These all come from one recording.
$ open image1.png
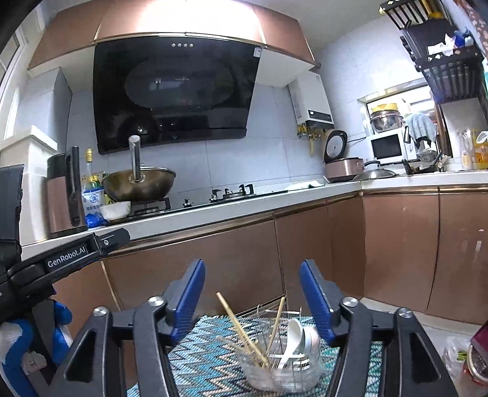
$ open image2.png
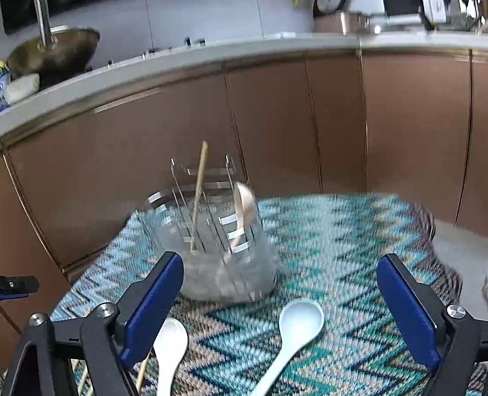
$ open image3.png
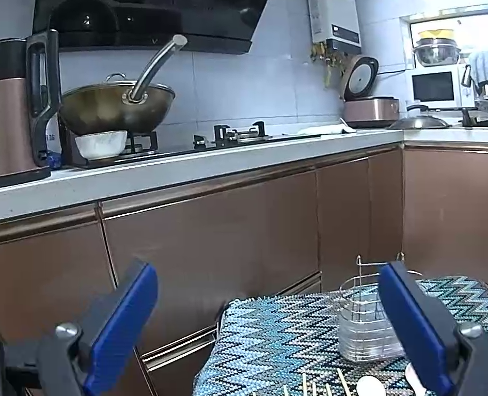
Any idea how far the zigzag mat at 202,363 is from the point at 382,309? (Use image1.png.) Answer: 104.7 cm.
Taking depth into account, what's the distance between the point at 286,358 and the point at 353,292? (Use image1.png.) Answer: 92.0 cm.
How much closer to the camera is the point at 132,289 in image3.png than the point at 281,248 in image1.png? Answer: 58.8 cm.
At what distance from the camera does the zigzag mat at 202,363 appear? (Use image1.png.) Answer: 34.3 cm.
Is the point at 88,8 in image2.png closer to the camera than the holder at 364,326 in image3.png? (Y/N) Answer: N.
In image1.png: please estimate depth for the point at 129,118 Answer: 82.7 cm.
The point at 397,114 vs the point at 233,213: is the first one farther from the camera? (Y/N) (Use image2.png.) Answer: Y.
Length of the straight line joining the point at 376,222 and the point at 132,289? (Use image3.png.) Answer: 112.9 cm.
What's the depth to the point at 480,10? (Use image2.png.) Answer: 58.7 cm.
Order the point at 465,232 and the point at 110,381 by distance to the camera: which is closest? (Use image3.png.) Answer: The point at 110,381.
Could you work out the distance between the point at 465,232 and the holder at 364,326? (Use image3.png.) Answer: 93.1 cm.
